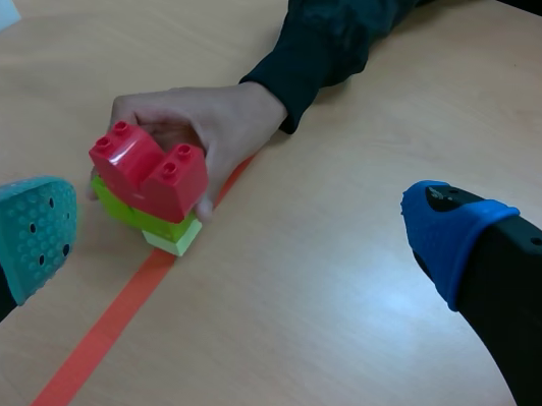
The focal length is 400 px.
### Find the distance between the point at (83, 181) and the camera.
35.0 centimetres

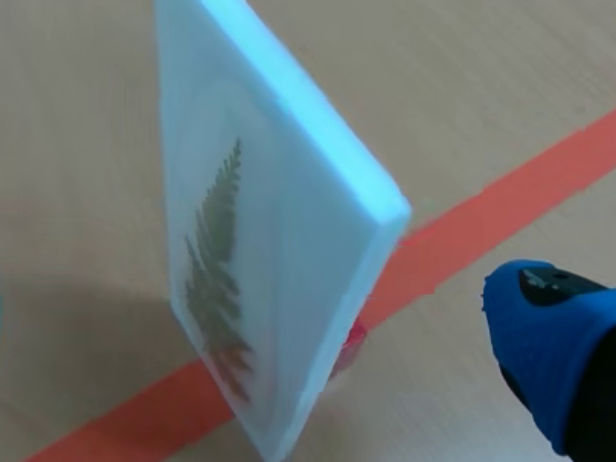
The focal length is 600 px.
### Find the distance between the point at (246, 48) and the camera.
7.9 centimetres

